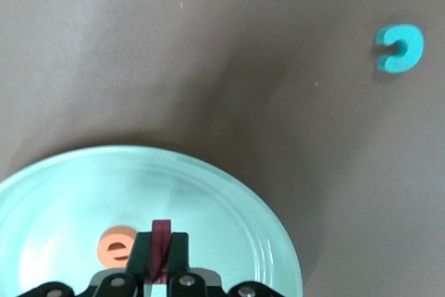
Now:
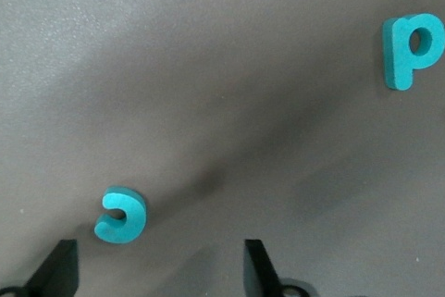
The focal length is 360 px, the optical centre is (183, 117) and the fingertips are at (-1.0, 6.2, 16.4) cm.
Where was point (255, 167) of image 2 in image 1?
out of view
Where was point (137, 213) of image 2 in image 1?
[415, 40]
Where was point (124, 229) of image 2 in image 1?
[407, 58]
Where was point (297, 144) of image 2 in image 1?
out of view
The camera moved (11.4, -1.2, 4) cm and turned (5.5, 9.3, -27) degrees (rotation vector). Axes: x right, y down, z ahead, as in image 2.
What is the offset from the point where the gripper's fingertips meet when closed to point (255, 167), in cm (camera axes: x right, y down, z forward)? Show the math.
In image 1: out of view, so can't triangulate
Estimated depth ≈ 16.7 cm
Right of the camera = (x − centre x) × depth / focal length = (255 − 183) × 16.7 / 360 = 3.3 cm
Down from the camera = (y − centre y) × depth / focal length = (167 − 117) × 16.7 / 360 = 2.3 cm
From the fingertips = (right, down, depth) − fingertips = (3.3, 2.3, 16.7) − (-1.0, 6.2, 16.4) = (4.3, -3.9, 0.3) cm
If I closed now, would that point be between the fingertips? no
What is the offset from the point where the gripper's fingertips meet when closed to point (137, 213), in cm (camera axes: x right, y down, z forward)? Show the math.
In image 1: (415, 40)
Lens distortion: small
Corrected for the turn = (415, 40) rotated by (-5.5, -9.3, 27) degrees = (342, 170)
Parallax in x = 342 − 137 = 205 px
Pixels from centre = 342 − 183 = 159 px
Depth = (focal length × move right − pixels from centre × move ahead) / parallax = (360 × 11.4 − 159 × 4) / 205 = (4104 − 636) / 205 = 3468 / 205 = 16.9 cm
Right of the camera = (x − centre x) × depth / focal length = (137 − 183) × 16.9 / 360 = -2.2 cm
Down from the camera = (y − centre y) × depth / focal length = (213 − 117) × 16.9 / 360 = 4.5 cm
From the fingertips = (right, down, depth) − fingertips = (-2.2, 4.5, 16.9) − (-1.0, 6.2, 16.4) = (-1.2, -1.7, 0.5) cm
If I closed now, would that point be between the fingertips? maybe
